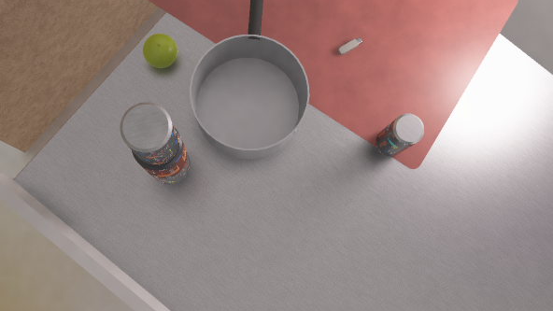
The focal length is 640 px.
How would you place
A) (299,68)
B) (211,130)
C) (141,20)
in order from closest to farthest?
(299,68) < (211,130) < (141,20)

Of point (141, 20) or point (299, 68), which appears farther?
point (141, 20)

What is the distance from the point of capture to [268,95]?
1.180 meters

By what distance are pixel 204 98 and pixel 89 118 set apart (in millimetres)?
209

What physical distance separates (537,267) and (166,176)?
0.693m

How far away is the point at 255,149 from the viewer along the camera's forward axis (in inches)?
41.34

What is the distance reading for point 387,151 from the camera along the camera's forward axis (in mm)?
1149

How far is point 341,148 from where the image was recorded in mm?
1180

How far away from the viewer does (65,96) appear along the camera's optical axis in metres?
1.984

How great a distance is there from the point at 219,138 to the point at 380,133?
292 mm

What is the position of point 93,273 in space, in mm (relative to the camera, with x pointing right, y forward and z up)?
(-283, 999, -183)

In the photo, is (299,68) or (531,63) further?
(531,63)

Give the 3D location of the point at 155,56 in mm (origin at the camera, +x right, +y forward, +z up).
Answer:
(-213, 1127, 175)

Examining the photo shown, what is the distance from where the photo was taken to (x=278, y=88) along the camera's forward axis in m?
1.183

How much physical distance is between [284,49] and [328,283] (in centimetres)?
42.0

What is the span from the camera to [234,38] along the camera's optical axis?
3.550 ft

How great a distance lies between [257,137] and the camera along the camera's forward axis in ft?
3.826
